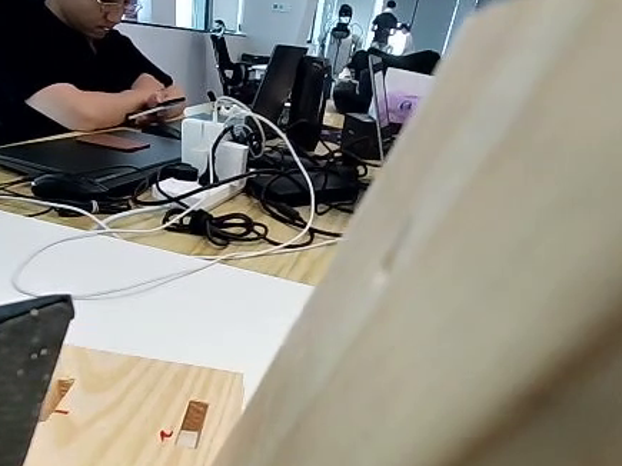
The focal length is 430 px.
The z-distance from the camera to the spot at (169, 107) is 118.5 cm.
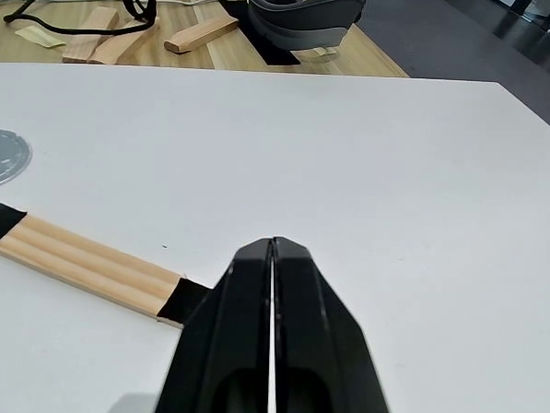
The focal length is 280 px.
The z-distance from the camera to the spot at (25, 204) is 17.1 cm.
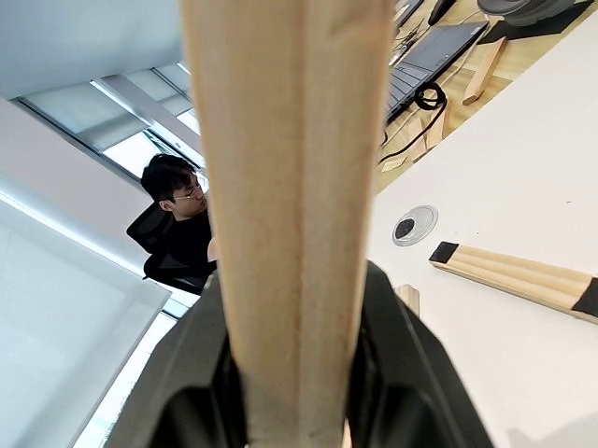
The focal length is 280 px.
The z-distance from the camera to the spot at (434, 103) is 49.2 cm.
